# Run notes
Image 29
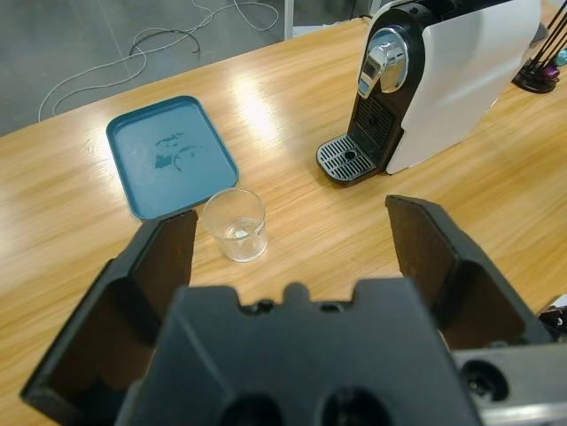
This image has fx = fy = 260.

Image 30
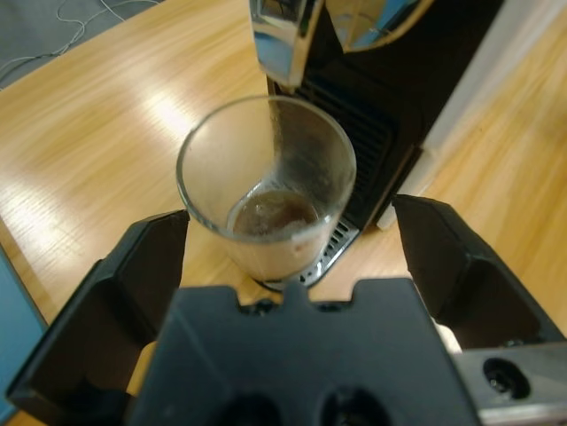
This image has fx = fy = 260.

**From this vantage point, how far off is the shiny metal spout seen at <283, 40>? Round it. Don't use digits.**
Seven centimetres

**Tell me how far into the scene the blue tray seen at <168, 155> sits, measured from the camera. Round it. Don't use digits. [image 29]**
Forty-five centimetres

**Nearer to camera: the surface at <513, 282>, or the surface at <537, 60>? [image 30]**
The surface at <513, 282>

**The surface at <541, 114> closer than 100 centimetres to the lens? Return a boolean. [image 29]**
True

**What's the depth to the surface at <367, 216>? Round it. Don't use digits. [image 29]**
Forty centimetres

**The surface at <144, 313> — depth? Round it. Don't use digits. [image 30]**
Eight centimetres

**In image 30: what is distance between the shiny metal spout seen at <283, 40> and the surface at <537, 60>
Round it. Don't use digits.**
Forty-one centimetres

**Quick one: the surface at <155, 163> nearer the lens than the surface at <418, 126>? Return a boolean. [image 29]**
False

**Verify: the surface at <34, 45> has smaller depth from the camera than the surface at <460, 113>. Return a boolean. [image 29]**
False

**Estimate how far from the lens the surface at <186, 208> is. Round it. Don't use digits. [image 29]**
Forty centimetres

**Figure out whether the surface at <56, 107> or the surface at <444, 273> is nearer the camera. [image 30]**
The surface at <444, 273>

